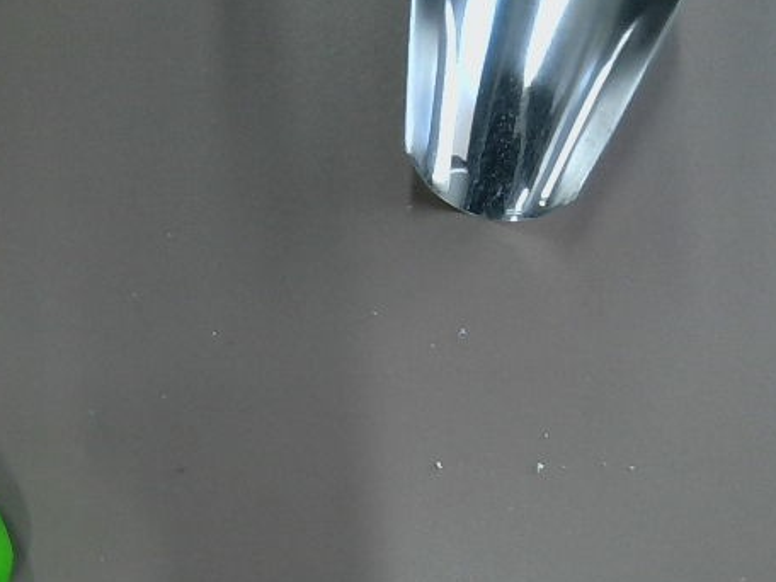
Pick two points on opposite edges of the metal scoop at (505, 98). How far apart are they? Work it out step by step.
Actual size ≈ 8.2 cm
Opposite edges: (405, 98), (632, 98)
Size in the image = 632 - 405 = 227 px
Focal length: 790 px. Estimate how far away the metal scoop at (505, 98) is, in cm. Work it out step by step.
Depth = focal length × actual size / size in the image = 790 × 8.2 / 227 = 28.5 cm
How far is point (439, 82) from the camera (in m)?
0.29
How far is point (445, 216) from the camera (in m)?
0.31
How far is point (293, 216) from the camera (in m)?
0.32
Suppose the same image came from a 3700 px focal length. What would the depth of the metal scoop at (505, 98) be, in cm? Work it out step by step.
Depth = focal length × actual size / size in the image = 3700 × 8.2 / 227 = 133.7 cm
